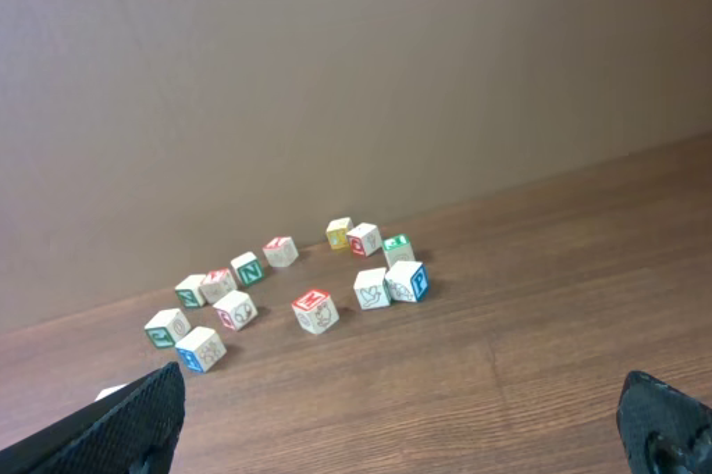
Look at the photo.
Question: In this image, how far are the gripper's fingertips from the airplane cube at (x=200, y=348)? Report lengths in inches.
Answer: Roughly 15.7 in

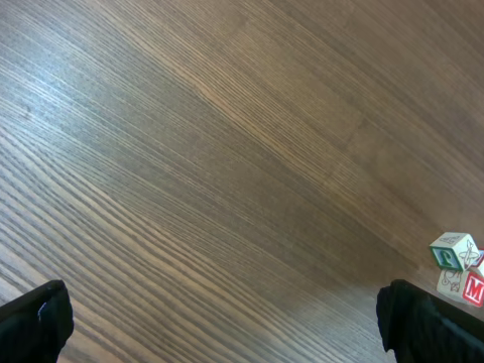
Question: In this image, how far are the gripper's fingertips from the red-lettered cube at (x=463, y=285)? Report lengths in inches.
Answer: Roughly 14.1 in

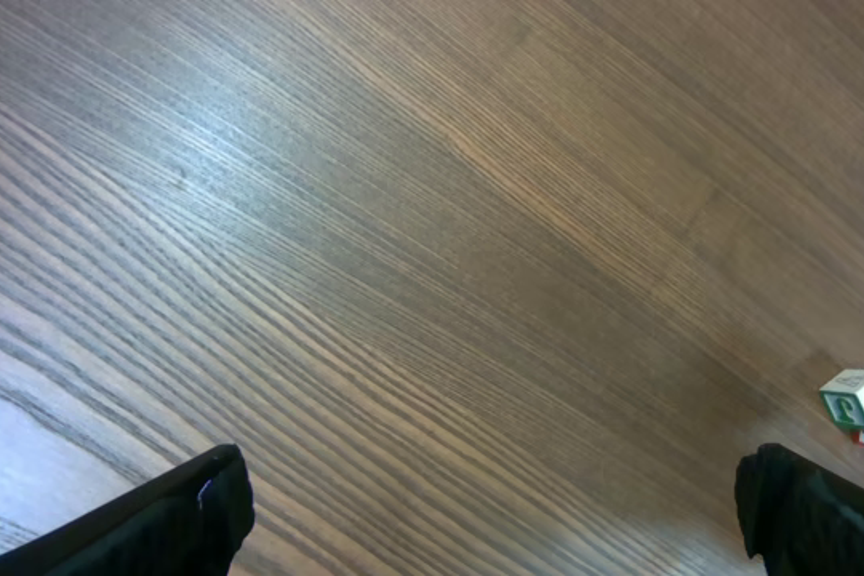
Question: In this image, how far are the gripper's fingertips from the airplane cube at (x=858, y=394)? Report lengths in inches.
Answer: Roughly 13.6 in

